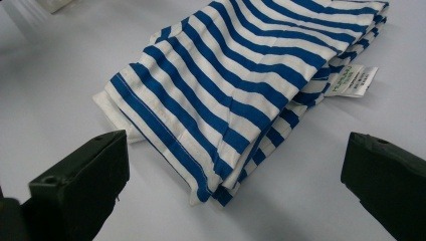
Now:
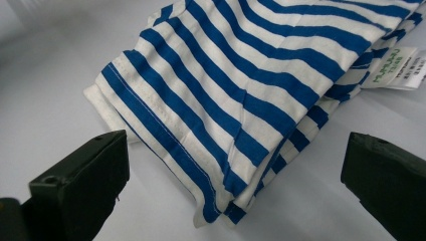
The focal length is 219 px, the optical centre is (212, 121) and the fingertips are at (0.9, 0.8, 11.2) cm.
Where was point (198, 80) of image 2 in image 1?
[192, 89]
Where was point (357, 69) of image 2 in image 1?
[318, 81]
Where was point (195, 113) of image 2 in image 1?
[190, 115]
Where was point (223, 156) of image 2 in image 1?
[213, 150]
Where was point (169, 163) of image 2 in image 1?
[168, 157]
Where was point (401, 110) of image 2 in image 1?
[354, 114]
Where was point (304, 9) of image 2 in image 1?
[279, 33]
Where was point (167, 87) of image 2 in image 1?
[166, 94]
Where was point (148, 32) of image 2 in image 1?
[150, 48]
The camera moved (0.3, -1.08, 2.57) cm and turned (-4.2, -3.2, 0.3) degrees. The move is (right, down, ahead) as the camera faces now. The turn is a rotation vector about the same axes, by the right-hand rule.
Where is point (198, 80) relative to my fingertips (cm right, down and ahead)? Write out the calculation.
Match in image 1: (192, 89)
Lens distortion: small
Corrected for the turn = (192, 89) rotated by (4.2, 3.2, -0.3) degrees = (204, 73)
Disparity in y = 73 - 80 = -7 px, too small to triangulate
Depth by eye: about 14.1 cm
Right of the camera = (x - centre x) * depth / focal length = (198 - 212) * 14.1 / 219 = -0.9 cm
Down from the camera = (y - centre y) * depth / focal length = (80 - 121) * 14.1 / 219 = -2.6 cm
From the fingertips = (right, down, depth) - fingertips = (-0.9, -2.6, 14.1) - (0.9, 0.8, 11.2) = (-1.8, -3.4, 2.9) cm
Between the fingers? no
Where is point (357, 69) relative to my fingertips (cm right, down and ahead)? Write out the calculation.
Match in image 1: (318, 81)
Lens distortion: small
Corrected for the turn = (318, 81) rotated by (4.2, 3.2, -0.3) degrees = (335, 62)
Disparity in x = 335 - 357 = -22 px
Pixels from centre = 335 - 212 = 123 px
Depth = (focal length * move right - pixels from centre * move ahead) / disparity = (219 * 0.3 - 123 * 2.57) / (-22) = (65.7 - 316.11) / (-22) = -250.41 / (-22) = 11.4 cm
Right of the camera = (x - centre x) * depth / focal length = (357 - 212) * 11.4 / 219 = 7.5 cm
Down from the camera = (y - centre y) * depth / focal length = (69 - 121) * 11.4 / 219 = -2.7 cm
From the fingertips = (right, down, depth) - fingertips = (7.5, -2.7, 11.4) - (0.9, 0.8, 11.2) = (6.6, -3.5, 0.2) cm
Between the fingers? no
